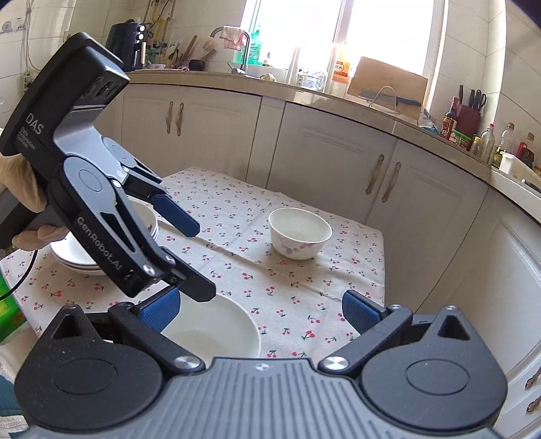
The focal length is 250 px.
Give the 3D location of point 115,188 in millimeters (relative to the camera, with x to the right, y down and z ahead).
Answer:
(-89, -27, 134)

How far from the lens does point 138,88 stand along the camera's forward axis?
0.93 meters

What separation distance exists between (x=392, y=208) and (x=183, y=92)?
90.0 centimetres

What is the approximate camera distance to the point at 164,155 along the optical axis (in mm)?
1040

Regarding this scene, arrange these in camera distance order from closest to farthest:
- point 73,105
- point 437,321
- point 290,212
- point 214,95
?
1. point 437,321
2. point 73,105
3. point 290,212
4. point 214,95

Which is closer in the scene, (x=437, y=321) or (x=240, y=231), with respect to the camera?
(x=437, y=321)

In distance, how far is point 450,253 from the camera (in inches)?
28.62

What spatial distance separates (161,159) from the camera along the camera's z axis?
3.474 ft

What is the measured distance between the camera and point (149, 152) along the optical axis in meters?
1.07

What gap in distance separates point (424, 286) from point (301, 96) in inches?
32.43

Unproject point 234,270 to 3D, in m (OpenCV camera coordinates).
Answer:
(-0.041, 0.058, 0.374)

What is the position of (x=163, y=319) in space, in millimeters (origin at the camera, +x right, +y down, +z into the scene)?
(-47, 41, 109)

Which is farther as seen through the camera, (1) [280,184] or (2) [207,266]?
(1) [280,184]

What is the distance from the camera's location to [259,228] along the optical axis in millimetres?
492

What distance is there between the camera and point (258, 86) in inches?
28.30

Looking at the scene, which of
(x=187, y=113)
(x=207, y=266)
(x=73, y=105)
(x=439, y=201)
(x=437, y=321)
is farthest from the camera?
(x=187, y=113)

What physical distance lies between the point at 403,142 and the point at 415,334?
760 millimetres

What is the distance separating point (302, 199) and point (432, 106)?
83.1 centimetres

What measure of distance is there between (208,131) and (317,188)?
47.0cm

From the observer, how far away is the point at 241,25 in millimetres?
1080

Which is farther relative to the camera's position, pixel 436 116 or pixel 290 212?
pixel 436 116

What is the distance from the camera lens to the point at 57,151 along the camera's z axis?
0.10 m

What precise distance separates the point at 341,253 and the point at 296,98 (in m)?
0.51
